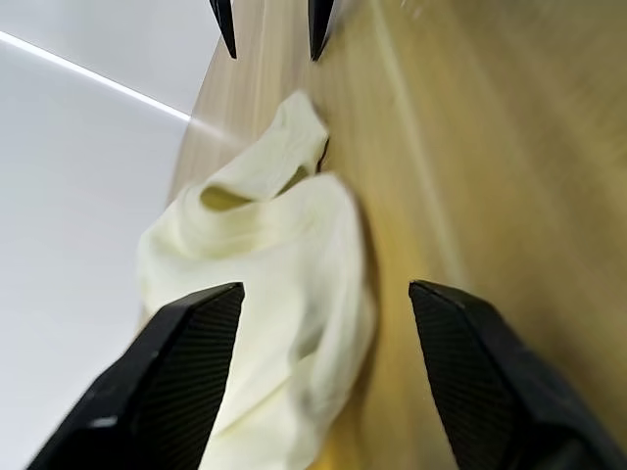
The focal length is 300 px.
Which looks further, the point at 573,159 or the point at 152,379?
the point at 573,159

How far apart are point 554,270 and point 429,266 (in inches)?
1.56

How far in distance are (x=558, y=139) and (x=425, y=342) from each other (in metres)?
0.075

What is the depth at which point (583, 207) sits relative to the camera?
8.3 centimetres

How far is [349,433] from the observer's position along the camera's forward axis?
13.4 centimetres

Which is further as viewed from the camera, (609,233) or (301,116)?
(301,116)

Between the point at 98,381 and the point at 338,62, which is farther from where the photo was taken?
the point at 338,62

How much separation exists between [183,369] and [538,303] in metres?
0.097

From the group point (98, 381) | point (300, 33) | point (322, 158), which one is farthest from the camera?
point (300, 33)

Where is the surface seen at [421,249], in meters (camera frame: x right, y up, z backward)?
(0.043, 0.001, -0.122)

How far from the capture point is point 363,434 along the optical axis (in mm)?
126

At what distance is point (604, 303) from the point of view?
0.248ft

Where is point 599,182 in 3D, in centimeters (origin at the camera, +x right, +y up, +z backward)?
(7.7, 1.9, -8.1)

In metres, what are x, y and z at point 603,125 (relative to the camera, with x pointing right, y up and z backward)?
(0.081, 0.036, -0.082)

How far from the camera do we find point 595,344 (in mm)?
76

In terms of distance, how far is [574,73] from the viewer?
3.59 inches

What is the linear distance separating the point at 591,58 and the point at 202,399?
0.148 metres

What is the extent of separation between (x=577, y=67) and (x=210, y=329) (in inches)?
5.29

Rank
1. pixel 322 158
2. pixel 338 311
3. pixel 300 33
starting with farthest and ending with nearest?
pixel 300 33, pixel 322 158, pixel 338 311

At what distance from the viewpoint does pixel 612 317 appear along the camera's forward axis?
74mm

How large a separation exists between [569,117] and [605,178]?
24 mm

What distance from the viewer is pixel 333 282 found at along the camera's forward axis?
0.144 metres

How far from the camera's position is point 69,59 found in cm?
76.3
